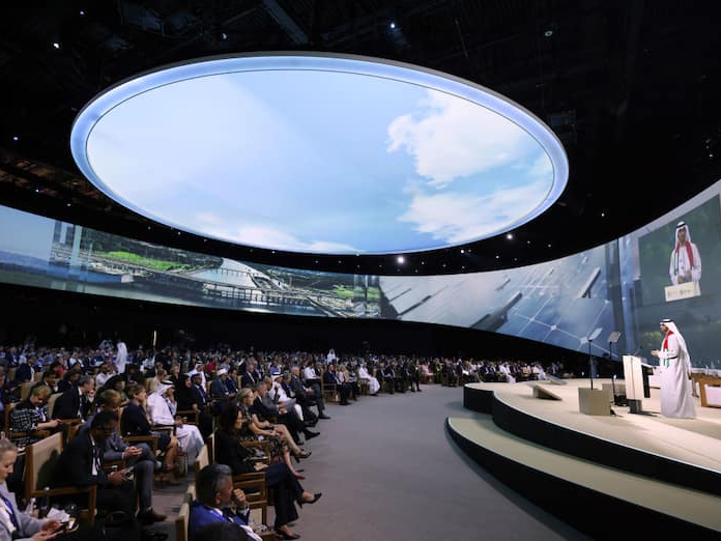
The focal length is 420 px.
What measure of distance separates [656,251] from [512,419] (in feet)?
22.3

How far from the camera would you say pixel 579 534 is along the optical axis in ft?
10.8

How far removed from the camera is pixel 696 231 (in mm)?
8419

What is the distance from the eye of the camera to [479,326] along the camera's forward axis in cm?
1834

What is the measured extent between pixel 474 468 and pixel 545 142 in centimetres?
457

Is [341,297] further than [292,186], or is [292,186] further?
[341,297]

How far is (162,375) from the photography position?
721 cm

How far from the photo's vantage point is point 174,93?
497 cm

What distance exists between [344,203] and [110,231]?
9.88m

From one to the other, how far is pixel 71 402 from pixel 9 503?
280cm

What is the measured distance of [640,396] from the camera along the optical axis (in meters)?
6.35

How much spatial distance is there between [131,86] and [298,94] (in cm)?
191

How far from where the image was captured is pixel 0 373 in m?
5.17

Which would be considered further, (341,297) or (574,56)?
(341,297)

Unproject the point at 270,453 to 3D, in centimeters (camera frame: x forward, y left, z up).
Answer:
(468, 100, -204)

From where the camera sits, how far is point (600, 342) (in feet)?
43.1

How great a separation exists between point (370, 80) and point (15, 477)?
483 cm

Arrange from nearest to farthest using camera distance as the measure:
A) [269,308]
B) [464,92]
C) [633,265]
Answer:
[464,92] → [633,265] → [269,308]

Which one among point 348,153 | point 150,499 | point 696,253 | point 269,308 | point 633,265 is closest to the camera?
point 150,499

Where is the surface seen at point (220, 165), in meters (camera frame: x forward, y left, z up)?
(6.95, 2.34, 1.74)

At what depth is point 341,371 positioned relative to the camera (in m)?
11.9

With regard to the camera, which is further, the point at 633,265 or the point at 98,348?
the point at 98,348

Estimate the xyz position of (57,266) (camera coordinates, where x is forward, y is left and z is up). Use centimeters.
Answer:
(1247, 911, 11)
